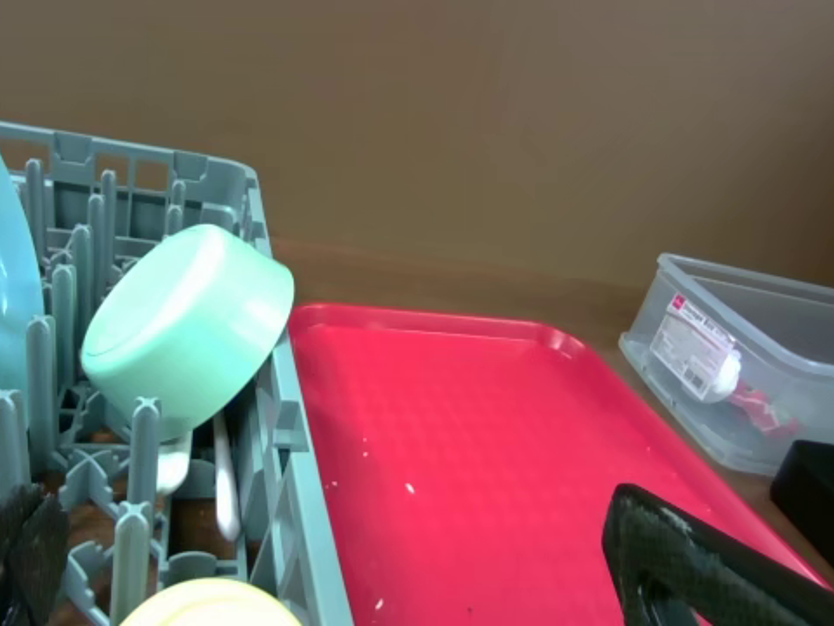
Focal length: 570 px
How far forward along the gripper's pointing direction does the black tray at pixel 827,522 sit relative to the gripper's fingertips?
=> That'd be 0.203 meters.
how much sideways and how much vertical for the gripper to target the black tray at pixel 827,522
=> Move 0.327 meters to the right and 0.215 meters down to align with the black tray at pixel 827,522.
